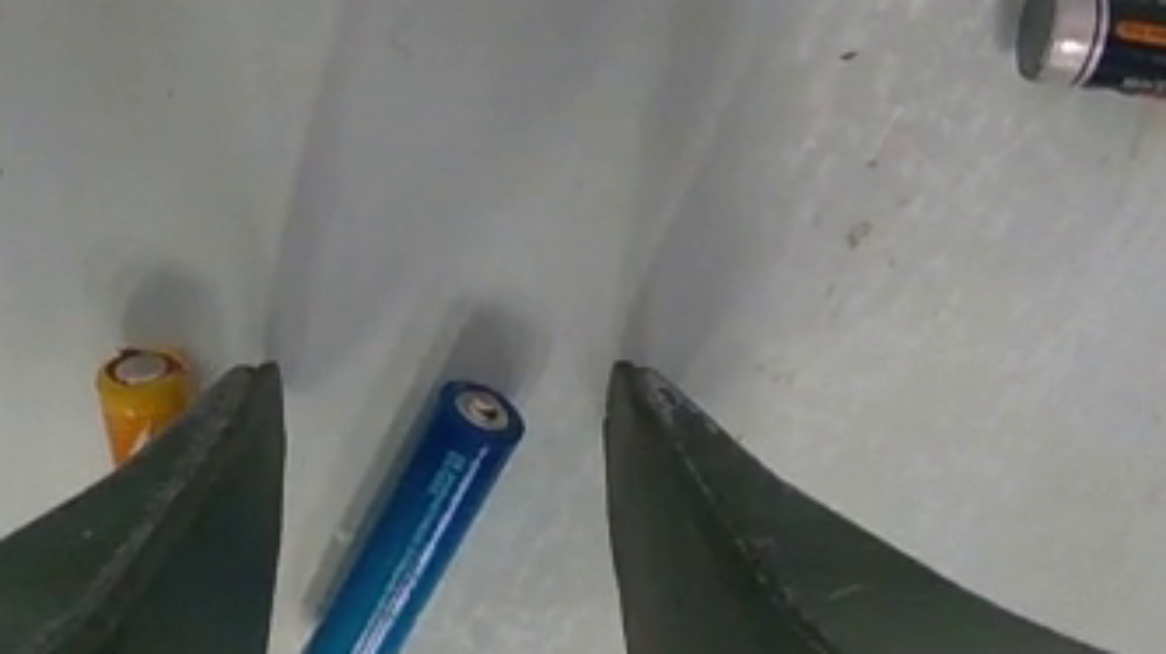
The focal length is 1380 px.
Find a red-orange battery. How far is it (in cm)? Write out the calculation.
Pixel: (145, 386)
Endpoints: (107, 420), (180, 355)
Span in the image = √((180 − 107)² + (420 − 355)²) = 98 px
Physical span ≈ 1.0 cm
Depth = focal length × physical span / span in the image = 1380 × 1.0 / 98 = 14.1 cm
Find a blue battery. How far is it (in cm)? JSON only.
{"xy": [442, 484], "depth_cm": 15.0}
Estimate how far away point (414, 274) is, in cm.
14.7
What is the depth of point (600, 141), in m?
0.139
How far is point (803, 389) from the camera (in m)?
0.149
